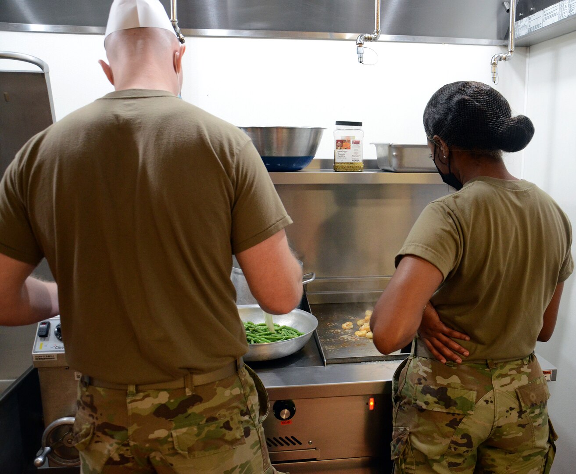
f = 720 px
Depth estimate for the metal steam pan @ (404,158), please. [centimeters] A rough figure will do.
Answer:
approximately 278cm
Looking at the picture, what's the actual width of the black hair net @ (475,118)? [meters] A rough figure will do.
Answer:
approximately 0.19m
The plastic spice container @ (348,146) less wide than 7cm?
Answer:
no
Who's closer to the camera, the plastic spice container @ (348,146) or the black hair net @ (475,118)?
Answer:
the black hair net
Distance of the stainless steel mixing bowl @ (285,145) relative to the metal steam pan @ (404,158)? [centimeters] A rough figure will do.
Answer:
approximately 48cm
